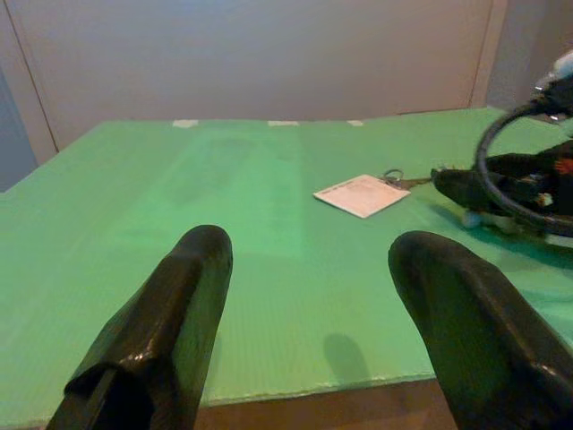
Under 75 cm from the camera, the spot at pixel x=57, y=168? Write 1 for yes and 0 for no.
1
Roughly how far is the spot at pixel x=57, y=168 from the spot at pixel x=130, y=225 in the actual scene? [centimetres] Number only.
18.4
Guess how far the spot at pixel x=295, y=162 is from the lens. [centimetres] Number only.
38.3
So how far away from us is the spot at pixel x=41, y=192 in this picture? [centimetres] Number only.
32.5
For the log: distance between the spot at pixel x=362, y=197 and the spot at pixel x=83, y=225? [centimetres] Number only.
21.4
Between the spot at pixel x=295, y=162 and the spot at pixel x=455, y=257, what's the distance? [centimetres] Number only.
31.3
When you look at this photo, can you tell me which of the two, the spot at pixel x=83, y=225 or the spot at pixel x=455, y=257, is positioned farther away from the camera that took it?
spot at pixel x=83, y=225
